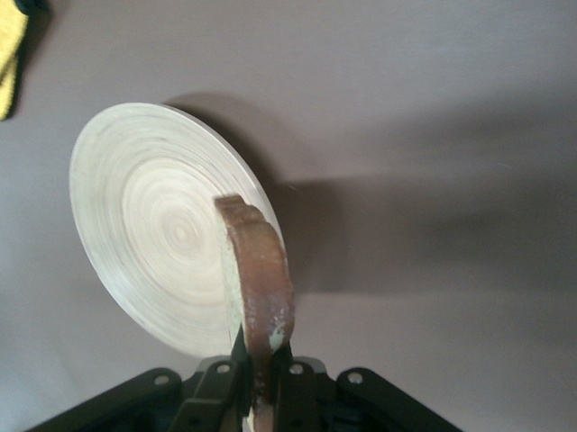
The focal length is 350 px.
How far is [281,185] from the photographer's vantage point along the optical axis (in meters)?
0.34

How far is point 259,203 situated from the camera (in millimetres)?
313

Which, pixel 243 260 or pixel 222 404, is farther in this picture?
pixel 243 260

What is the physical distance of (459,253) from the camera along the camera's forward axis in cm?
28.3

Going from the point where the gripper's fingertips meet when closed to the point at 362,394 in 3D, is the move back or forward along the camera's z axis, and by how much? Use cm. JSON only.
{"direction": "back", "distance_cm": 6.1}

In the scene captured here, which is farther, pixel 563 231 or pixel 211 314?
pixel 211 314

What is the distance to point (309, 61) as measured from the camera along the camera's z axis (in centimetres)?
28.3

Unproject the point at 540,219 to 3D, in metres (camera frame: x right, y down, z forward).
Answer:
(0.180, 0.001, 0.249)

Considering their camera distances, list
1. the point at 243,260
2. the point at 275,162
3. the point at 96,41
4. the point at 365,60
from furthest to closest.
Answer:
the point at 96,41, the point at 275,162, the point at 365,60, the point at 243,260

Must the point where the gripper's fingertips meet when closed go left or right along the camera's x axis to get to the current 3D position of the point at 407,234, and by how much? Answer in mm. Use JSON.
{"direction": "right", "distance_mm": 110}

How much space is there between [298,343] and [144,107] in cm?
29.5

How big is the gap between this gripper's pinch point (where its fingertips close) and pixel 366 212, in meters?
0.17

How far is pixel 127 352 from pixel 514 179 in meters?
0.60

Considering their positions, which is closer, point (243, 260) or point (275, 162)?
point (243, 260)

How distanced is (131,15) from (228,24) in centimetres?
11.7

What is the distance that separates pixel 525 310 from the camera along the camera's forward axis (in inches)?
10.82

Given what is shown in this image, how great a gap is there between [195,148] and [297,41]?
0.13m

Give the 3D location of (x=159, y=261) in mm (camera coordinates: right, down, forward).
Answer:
(-166, 56, 439)

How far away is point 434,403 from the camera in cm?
34.3

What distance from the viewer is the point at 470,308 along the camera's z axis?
11.59 inches

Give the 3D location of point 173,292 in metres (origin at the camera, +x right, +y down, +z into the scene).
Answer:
(-0.149, 0.096, 0.441)

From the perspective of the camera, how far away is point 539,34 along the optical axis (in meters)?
0.21

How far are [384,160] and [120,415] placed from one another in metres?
0.25

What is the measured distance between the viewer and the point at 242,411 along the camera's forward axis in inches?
4.94

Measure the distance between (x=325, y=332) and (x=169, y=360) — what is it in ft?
0.93

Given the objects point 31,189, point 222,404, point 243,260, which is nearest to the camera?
point 222,404

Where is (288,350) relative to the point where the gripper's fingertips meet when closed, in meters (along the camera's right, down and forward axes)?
(0.010, -0.008, -0.029)
